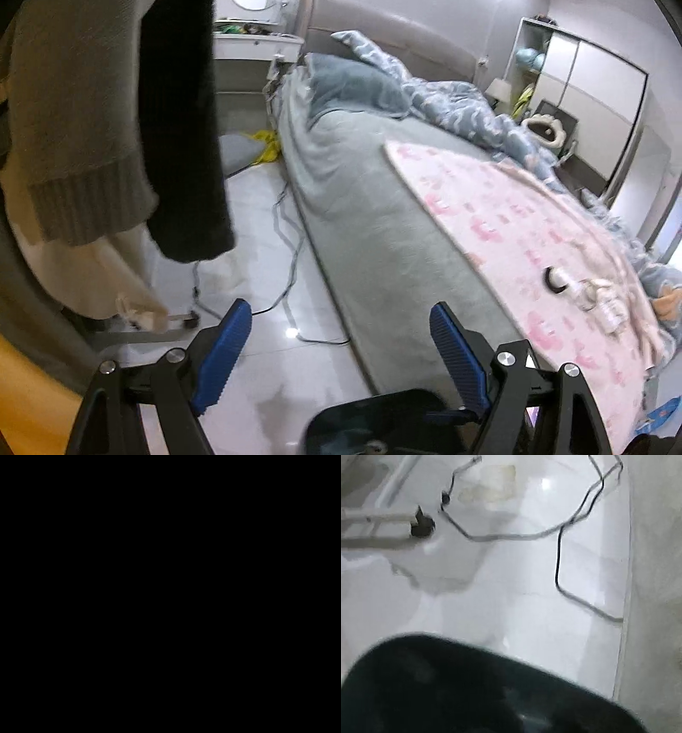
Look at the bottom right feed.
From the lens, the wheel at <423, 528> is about 62 cm away.
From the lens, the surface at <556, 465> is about 74 cm away.
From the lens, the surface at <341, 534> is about 67 cm away.
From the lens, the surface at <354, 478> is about 77 cm away.
